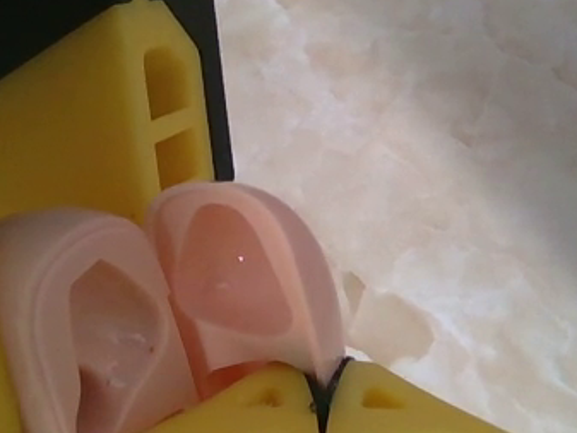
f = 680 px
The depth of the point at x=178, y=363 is 3.5 inches.
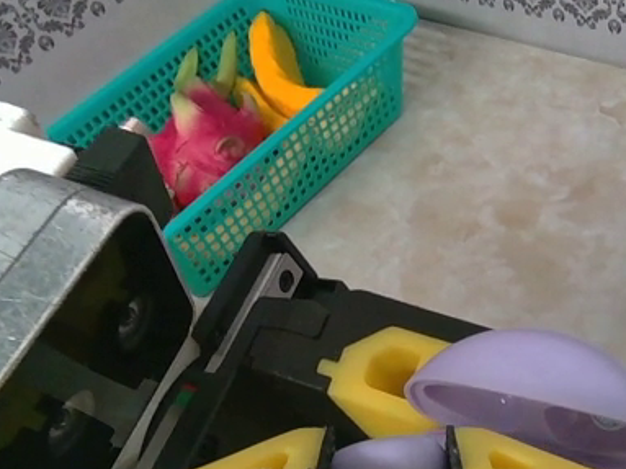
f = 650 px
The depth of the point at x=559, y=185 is 20.4 inches.
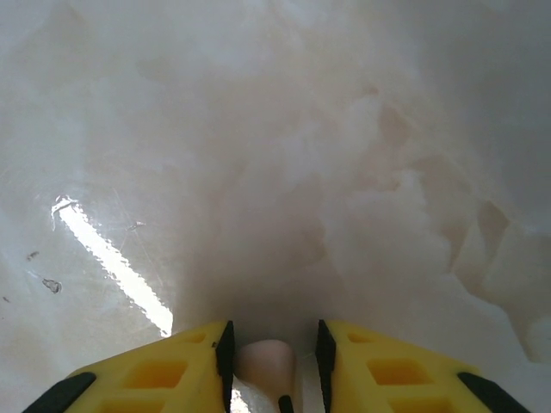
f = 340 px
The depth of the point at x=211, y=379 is 2.7 inches.
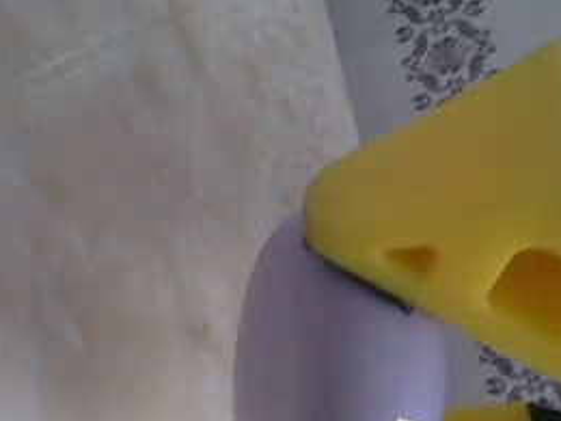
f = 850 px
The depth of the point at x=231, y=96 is 15.2 inches.
